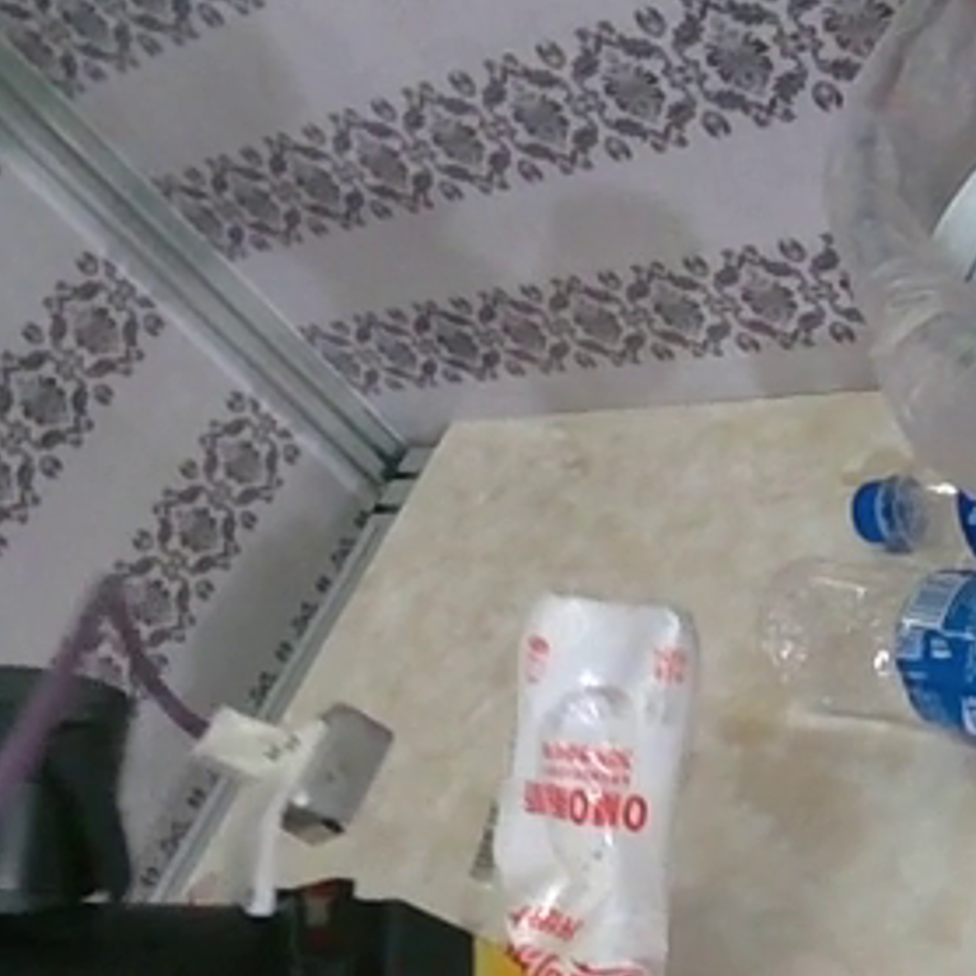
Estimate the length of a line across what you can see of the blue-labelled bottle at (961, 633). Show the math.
Physical span ~ 6.2 cm
Opposite edges: (952, 729), (968, 573)
Span in the image = sqrt((968 - 952)**2 + (729 - 573)**2) = 157 px
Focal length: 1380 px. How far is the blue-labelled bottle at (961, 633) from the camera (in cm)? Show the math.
Depth = focal length * physical span / span in the image = 1380 * 6.2 / 157 = 54.5 cm
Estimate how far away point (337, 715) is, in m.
0.479
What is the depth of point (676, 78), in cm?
60.5
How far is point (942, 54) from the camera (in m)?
0.362
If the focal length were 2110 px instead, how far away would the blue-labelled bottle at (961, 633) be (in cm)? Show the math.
Depth = focal length * physical span / span in the image = 2110 * 6.2 / 157 = 83.3 cm
